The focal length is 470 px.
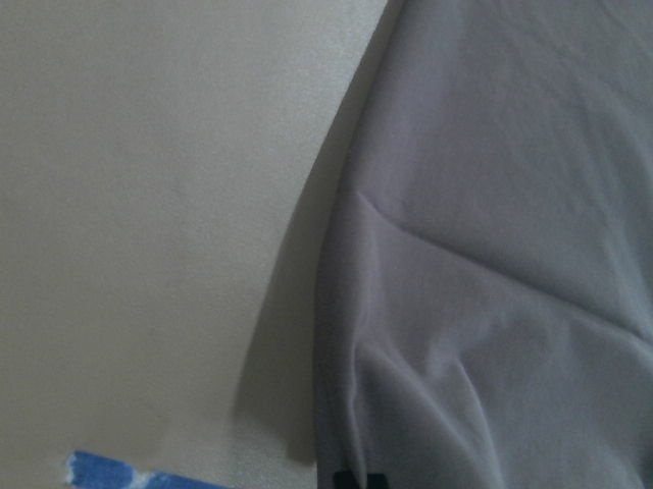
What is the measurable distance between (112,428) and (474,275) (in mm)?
152

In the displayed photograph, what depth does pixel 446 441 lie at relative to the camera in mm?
163

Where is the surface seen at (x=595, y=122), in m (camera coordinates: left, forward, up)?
(-0.142, 0.251, 0.066)

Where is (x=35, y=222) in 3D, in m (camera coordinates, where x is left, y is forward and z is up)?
(0.085, 0.137, 0.007)

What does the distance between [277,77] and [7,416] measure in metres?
0.137

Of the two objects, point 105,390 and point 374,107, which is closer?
point 105,390

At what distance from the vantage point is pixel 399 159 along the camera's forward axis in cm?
19.3

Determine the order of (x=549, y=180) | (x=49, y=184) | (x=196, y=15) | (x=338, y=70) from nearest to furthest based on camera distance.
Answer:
(x=49, y=184), (x=196, y=15), (x=338, y=70), (x=549, y=180)

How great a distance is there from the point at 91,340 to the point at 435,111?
0.516 feet

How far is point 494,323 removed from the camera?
213 mm

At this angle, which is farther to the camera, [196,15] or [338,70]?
[338,70]

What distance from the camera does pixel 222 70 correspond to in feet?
0.536

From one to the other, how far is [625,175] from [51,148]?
276mm

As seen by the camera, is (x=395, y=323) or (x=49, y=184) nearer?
(x=49, y=184)

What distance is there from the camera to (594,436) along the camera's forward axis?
24.5 centimetres

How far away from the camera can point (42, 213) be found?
0.138m

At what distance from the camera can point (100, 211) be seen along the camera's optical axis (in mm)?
145

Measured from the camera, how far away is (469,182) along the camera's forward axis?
0.689 ft

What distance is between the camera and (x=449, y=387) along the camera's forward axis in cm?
19.8

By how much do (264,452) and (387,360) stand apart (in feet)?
0.177

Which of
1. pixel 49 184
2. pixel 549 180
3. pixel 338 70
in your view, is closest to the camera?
pixel 49 184

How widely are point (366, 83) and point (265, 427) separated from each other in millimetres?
136

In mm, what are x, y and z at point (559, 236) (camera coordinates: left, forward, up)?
(-116, 236, 5)
